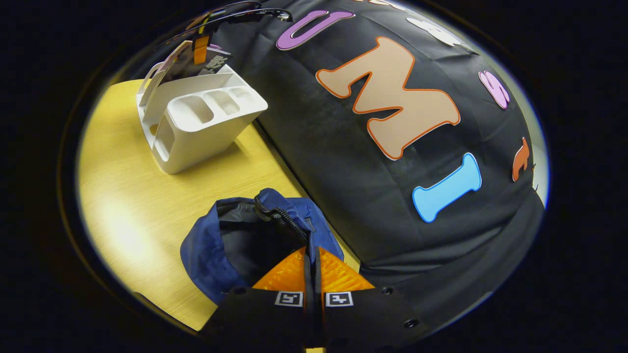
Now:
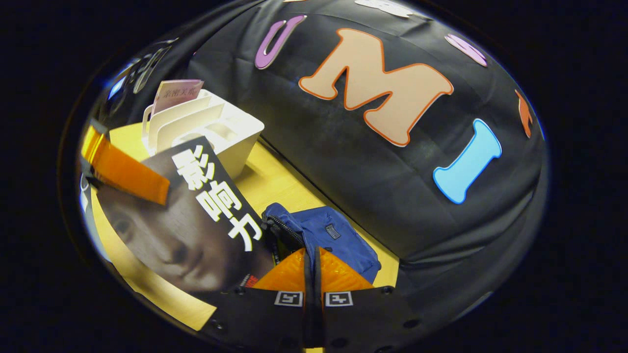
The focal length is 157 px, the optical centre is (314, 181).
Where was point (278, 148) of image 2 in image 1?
[269, 131]
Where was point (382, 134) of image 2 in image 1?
[379, 143]
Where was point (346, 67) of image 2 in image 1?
[369, 73]
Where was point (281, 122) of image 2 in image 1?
[282, 106]
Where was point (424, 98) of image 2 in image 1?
[429, 122]
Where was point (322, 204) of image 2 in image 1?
[299, 195]
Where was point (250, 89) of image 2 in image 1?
[261, 67]
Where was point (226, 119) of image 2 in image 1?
[231, 90]
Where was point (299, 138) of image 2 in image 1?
[294, 127]
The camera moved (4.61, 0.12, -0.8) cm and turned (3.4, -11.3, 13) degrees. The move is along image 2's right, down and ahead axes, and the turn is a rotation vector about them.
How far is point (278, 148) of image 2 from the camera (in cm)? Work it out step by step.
Match in image 1: (269, 131)
Lens distortion: too large to triangulate
Estimated depth ~ 59.3 cm
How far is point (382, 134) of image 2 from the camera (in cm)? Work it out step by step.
Match in image 1: (379, 143)
Lens distortion: too large to triangulate
Estimated depth ~ 39.4 cm
